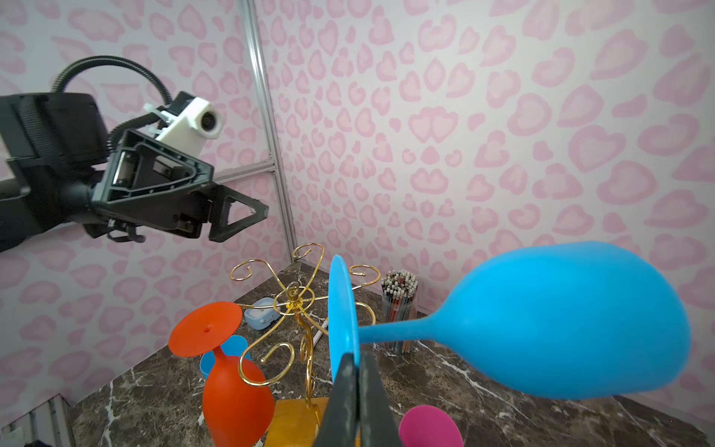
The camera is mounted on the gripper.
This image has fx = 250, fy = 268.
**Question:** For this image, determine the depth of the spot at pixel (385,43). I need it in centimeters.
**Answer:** 60.8

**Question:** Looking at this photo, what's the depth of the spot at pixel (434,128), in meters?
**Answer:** 0.604

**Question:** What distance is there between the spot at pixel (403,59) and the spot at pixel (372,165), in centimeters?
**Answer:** 26.1

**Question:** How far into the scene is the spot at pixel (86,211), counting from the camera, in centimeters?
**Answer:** 25.2

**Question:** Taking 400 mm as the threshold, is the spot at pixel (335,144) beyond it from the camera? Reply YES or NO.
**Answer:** YES.

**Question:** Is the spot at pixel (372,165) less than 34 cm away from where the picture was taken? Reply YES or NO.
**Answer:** NO.

